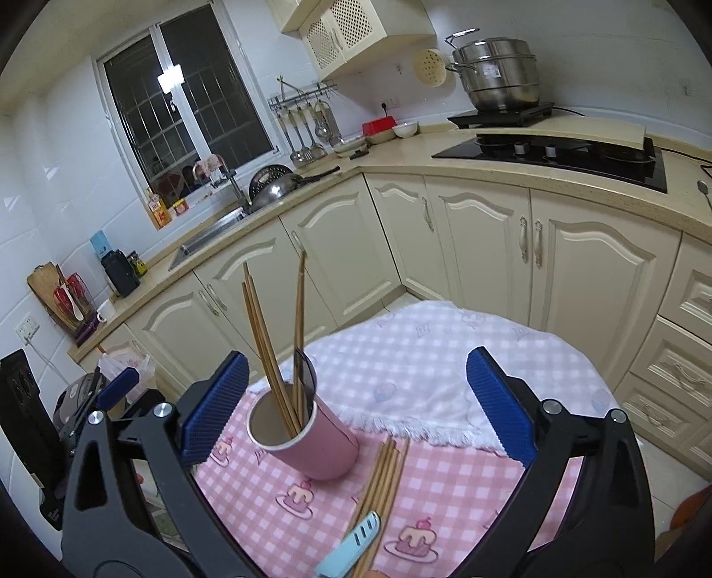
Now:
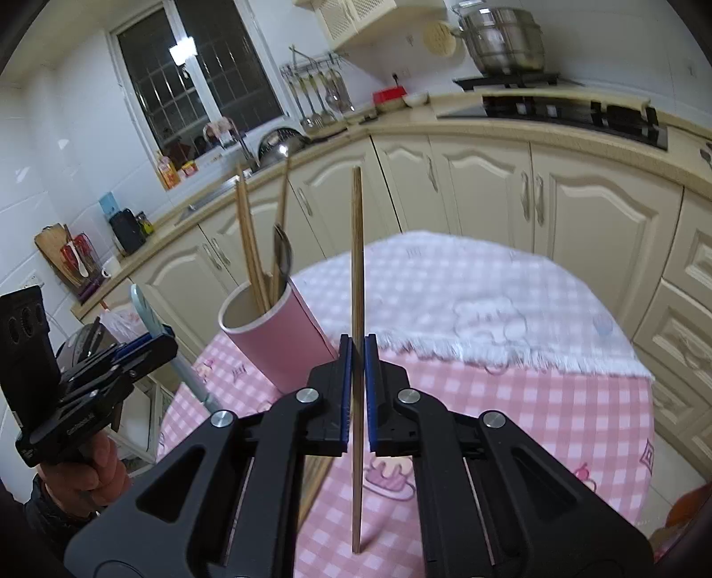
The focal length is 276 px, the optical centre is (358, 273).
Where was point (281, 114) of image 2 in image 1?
[270, 148]
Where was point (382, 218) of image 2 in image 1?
[378, 257]
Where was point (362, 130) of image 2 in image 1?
[354, 169]
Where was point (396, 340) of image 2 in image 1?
[414, 430]
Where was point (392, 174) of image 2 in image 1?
[386, 213]
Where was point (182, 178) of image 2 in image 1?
[173, 217]
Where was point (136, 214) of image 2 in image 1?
[128, 255]
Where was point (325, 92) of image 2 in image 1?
[314, 125]
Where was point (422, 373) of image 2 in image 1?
[438, 460]
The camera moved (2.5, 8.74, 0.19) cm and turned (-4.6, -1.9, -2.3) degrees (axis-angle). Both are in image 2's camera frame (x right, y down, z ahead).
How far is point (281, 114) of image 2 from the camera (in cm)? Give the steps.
In image 1: (270, 148)
Lens distortion: too large to triangulate
Depth by eye: about 152.0 cm
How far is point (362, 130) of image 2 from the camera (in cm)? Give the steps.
In image 1: (354, 169)
Lens distortion: too large to triangulate
Depth by eye: about 115.0 cm
